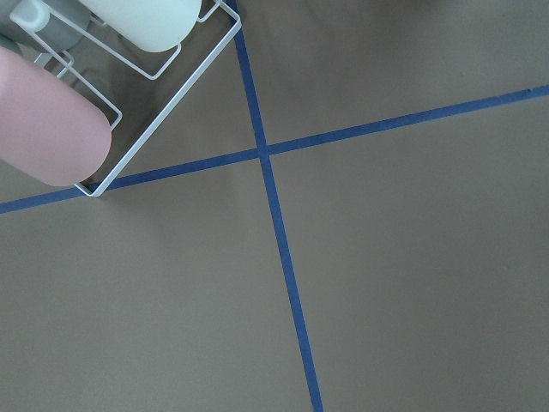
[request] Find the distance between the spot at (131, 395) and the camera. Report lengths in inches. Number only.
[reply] 15.4
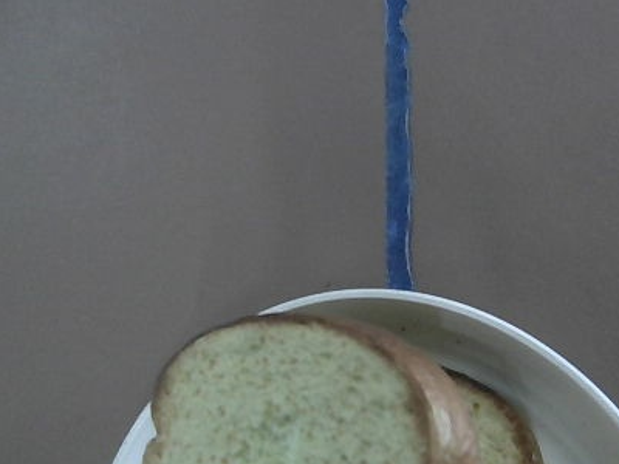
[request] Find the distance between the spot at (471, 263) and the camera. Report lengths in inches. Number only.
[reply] 9.7
